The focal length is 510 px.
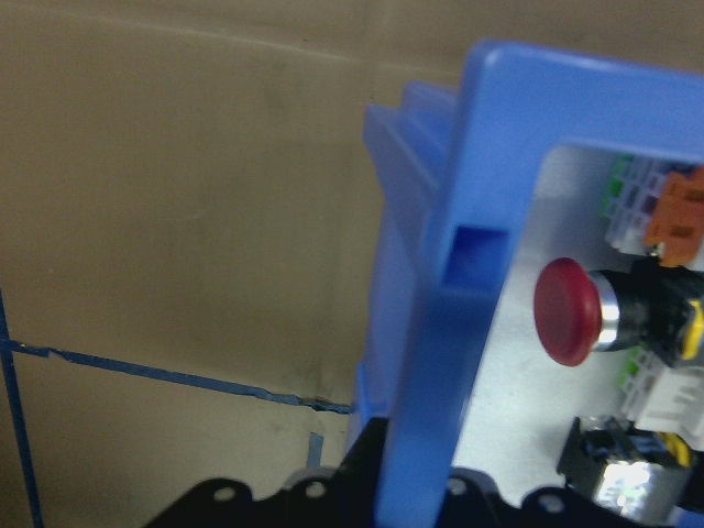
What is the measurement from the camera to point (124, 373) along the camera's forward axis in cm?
36.9

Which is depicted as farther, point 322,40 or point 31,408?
point 31,408

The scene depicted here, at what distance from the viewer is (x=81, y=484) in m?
0.424

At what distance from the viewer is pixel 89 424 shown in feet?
1.293

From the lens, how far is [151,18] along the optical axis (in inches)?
10.52

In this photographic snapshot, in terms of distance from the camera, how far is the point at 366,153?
28.1 cm

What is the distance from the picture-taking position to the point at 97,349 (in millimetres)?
363

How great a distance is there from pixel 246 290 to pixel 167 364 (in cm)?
8.9

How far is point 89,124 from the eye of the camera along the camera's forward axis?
295 millimetres

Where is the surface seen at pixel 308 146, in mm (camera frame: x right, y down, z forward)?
(-27, -65, 286)

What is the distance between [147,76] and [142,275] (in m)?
0.125

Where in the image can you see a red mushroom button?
[567, 311]

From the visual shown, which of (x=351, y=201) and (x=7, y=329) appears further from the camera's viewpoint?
(x=7, y=329)

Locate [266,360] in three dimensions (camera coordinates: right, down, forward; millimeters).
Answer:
(-62, 67, 349)

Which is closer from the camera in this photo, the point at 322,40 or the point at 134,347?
the point at 322,40

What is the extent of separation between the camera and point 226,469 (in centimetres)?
39.6

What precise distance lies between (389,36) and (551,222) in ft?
0.405

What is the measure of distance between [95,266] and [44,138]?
0.085 meters
